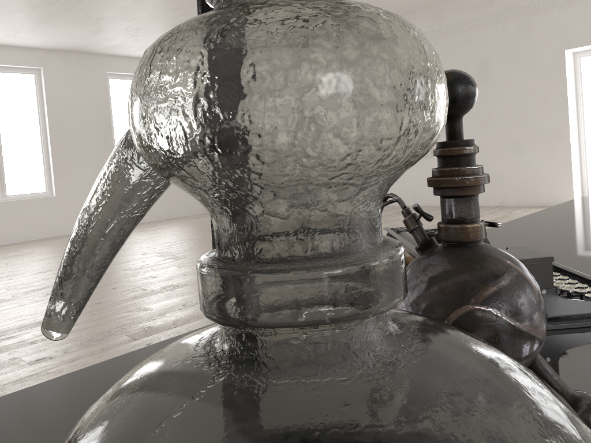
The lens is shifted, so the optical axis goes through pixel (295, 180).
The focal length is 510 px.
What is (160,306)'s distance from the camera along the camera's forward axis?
14.2 ft

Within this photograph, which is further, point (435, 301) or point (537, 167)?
point (537, 167)

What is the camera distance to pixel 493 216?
816cm

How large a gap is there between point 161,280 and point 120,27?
227 inches

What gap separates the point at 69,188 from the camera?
1066 cm

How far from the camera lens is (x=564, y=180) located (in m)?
8.59

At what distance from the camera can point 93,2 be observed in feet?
25.7

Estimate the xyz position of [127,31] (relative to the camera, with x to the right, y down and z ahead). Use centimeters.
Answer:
(-315, -280, 956)

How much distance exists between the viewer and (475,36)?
9.45m

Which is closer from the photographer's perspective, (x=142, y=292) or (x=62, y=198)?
(x=142, y=292)

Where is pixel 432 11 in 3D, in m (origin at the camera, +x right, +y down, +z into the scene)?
(2.62, -3.23, 9.75)

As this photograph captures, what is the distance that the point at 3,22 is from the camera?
27.7 ft

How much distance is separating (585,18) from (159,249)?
7590 millimetres

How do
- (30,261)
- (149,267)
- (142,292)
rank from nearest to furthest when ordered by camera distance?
(142,292), (149,267), (30,261)

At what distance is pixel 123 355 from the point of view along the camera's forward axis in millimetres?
705

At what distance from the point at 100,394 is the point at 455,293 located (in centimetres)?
43

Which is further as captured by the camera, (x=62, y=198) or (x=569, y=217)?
(x=62, y=198)

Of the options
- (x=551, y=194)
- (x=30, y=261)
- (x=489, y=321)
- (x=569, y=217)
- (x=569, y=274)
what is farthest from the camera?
(x=551, y=194)

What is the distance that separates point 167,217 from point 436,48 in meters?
7.16

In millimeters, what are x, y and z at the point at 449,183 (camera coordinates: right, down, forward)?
(120, 2, 397)

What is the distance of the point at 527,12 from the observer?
28.7 ft

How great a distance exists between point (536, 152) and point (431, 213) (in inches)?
81.6

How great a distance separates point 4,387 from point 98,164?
880cm
